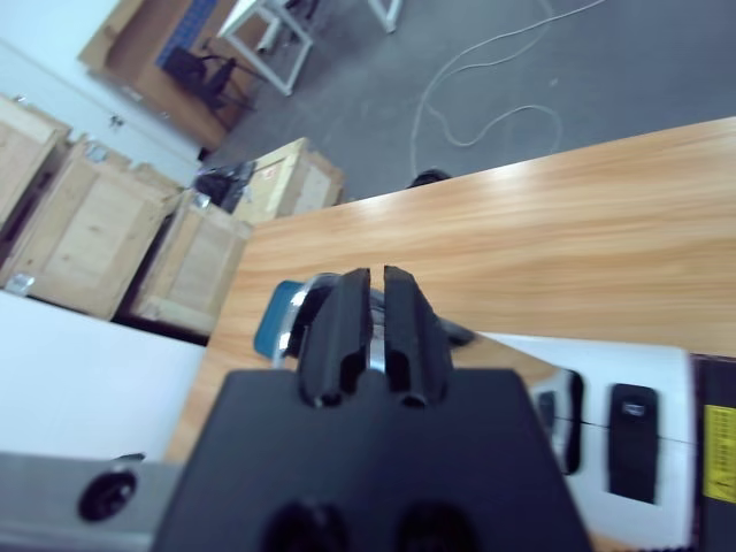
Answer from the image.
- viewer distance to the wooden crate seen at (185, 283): 103.5 centimetres.
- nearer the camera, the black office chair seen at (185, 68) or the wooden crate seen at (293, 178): The wooden crate.
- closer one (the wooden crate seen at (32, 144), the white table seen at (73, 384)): The white table.
